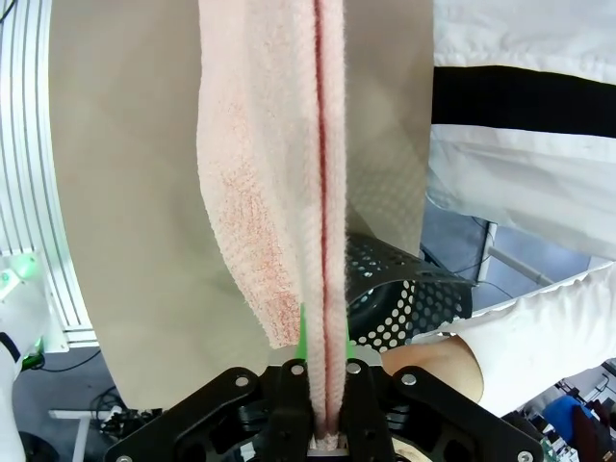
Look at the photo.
(1) Is the distance from the camera to point column 132, row 371 smaller than the distance from the camera to point column 113, row 75?
Solution: No
(2) Any idea how far point column 184, row 203 is from point column 481, row 286? Use a full sentence.
Solution: Measured point to point, point column 184, row 203 and point column 481, row 286 are 2.002 m apart.
(3) What is the depth value of point column 399, row 80? Use a full sentence.
Solution: The image puts point column 399, row 80 at a depth of 0.498 m.
(4) How far into the scene is point column 58, row 365, counting from the camera? Use a full sentence.
Solution: The estimated depth of point column 58, row 365 from the camera is 1.398 m.
(5) What's the depth of point column 481, row 286 in this frame? Use a full sentence.
Solution: The range from the camera to point column 481, row 286 is 1.987 m.
(6) Point column 184, row 203 closer than point column 47, row 373?
Solution: Yes
(7) Based on this photo, what's the distance between point column 113, row 75 and point column 58, row 365? Use a full sentence.
Solution: Going straight from point column 113, row 75 to point column 58, row 365 covers 1.717 m.
(8) Point column 47, row 373 is how far from point column 399, row 80? Use a full sentence.
Solution: The real-world distance between point column 399, row 80 and point column 47, row 373 is approximately 2.055 m.
